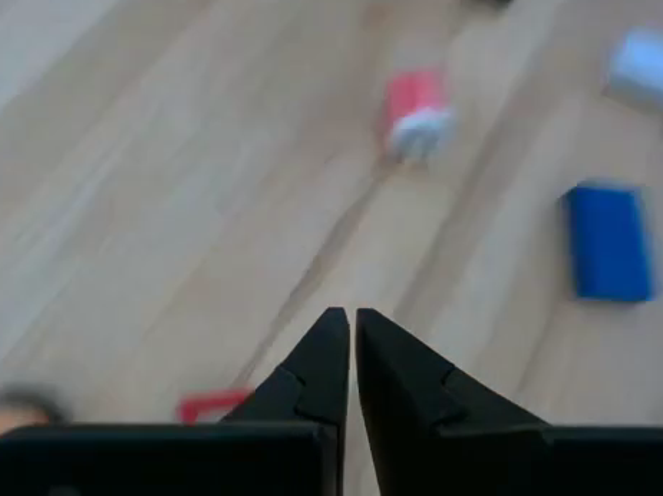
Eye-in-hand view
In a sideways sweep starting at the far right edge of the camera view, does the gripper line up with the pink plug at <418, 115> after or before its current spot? before
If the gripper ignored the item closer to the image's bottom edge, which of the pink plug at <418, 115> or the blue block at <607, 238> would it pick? the pink plug
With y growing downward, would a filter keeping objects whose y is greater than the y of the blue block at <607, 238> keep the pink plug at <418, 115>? no
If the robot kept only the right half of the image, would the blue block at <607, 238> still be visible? yes
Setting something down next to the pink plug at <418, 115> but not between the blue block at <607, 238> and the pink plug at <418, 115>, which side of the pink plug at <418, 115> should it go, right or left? left
